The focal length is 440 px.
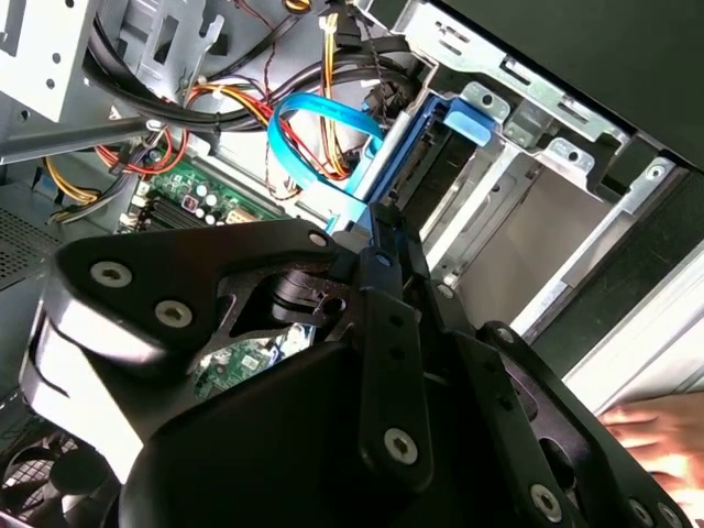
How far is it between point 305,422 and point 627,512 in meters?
0.059

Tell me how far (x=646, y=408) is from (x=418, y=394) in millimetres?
370

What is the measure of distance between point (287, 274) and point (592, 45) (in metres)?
0.110

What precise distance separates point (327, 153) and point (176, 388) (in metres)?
0.202

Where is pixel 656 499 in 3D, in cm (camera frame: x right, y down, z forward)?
(5.9, 4.6, 8.3)

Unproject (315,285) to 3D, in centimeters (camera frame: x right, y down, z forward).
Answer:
(-0.9, 0.6, 11.0)

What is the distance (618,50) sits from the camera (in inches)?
4.92

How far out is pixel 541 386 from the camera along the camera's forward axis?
10.4 centimetres

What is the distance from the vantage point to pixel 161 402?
69 millimetres

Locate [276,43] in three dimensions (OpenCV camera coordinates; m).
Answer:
(-0.050, -0.149, 0.294)

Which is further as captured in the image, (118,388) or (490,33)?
(490,33)

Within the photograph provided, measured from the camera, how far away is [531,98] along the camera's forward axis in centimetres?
13.8

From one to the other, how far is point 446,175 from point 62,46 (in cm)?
14.9

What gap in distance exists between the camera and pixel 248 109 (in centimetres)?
24.7

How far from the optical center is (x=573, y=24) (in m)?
0.124

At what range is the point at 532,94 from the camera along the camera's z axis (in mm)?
137

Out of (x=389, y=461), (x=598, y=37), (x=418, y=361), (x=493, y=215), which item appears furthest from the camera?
(x=493, y=215)

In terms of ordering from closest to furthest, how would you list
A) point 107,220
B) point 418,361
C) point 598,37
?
point 418,361 → point 598,37 → point 107,220

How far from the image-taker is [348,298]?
4.40 inches

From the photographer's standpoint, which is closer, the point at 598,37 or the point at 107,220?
the point at 598,37

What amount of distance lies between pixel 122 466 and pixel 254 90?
275mm

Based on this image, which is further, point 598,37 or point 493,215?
point 493,215

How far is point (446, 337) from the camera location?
4.08 inches
